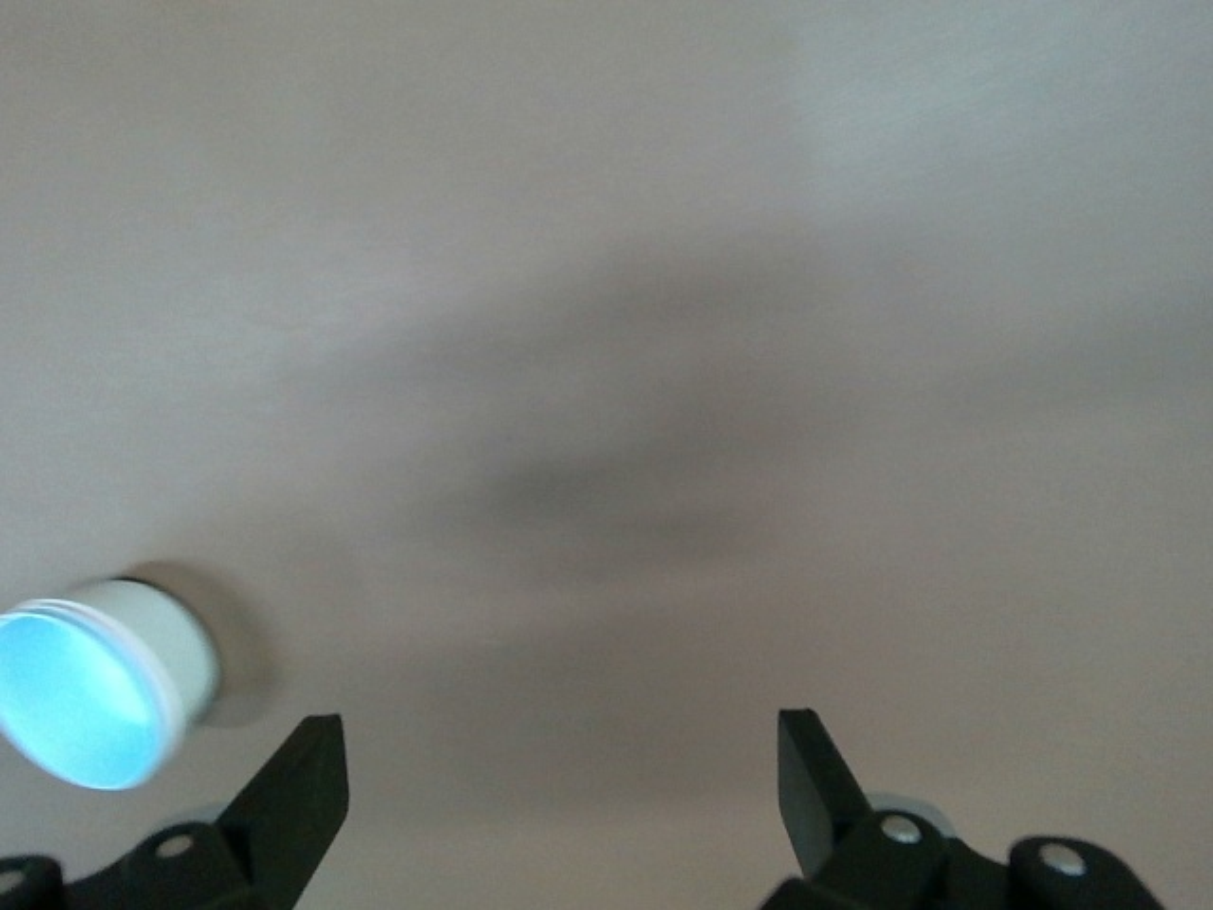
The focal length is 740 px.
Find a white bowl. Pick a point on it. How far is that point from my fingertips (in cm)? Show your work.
Where the fingertips would meet: pixel (563, 725), depth ≈ 16.4 cm
White bowl: pixel (177, 655), depth ≈ 43.6 cm
Ahead = object depth − fingertip depth = 43.6 − 16.4 = 27.2 cm
Right of the fingertips ≈ -25.0 cm
Down from the fingertips ≈ 5.8 cm
Total distance = √(ahead² + right² + down²) = √(27.2² + (-25.0)² + 5.8²) = 37.4 cm
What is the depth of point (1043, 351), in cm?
29.7
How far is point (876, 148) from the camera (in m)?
0.287
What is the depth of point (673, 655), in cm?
38.7
